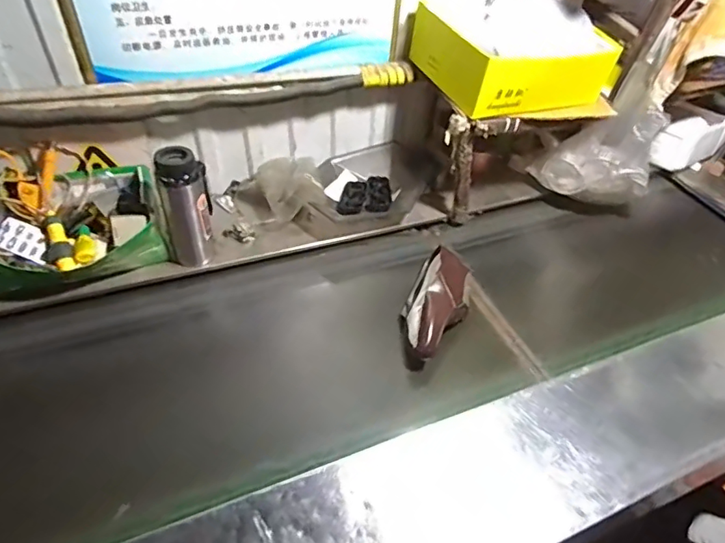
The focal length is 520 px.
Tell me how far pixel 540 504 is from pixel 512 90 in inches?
28.21

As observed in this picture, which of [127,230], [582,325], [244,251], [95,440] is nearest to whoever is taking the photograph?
[95,440]

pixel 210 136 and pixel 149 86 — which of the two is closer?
pixel 149 86

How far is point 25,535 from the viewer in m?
0.813

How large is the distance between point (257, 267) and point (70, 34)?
0.519 meters

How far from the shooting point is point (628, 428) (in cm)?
80.4

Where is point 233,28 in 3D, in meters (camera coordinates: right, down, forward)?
(-0.240, -0.454, 1.001)

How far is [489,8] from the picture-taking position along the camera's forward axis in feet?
3.403

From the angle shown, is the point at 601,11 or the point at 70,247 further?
the point at 601,11

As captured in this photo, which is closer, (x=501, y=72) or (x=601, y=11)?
(x=501, y=72)

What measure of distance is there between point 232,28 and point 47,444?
0.799m

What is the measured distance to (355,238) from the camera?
1.168m

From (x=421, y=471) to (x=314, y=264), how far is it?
52.7 centimetres

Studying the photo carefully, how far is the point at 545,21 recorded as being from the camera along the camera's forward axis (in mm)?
1035

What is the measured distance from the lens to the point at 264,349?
101.7 centimetres

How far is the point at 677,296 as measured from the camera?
50.34 inches

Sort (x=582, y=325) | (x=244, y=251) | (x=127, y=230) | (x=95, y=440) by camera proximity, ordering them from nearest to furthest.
1. (x=95, y=440)
2. (x=127, y=230)
3. (x=244, y=251)
4. (x=582, y=325)

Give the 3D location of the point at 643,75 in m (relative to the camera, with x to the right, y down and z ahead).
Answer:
(0.567, -0.395, 1.031)

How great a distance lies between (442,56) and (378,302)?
0.500 meters

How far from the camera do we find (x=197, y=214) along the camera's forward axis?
999 millimetres

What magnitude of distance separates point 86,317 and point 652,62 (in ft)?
3.931

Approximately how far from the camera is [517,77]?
946 millimetres

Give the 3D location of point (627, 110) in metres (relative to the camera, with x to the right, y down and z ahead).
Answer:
(0.562, -0.341, 1.082)
